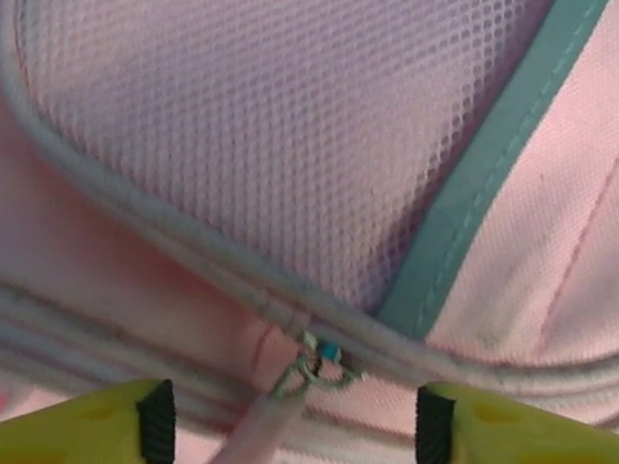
Question: Find the depth of pixel x=578, y=160. Answer in cm. Tell me briefly.
Answer: Close to 11.0 centimetres.

Question: Camera-to-pixel x=615, y=224 range (cm)? Answer in a sentence.
Answer: The camera is 11.6 centimetres from pixel x=615, y=224.

Question: Let me know the depth of pixel x=602, y=115. Answer in cm. Tell me briefly.
Answer: Approximately 11.1 centimetres.

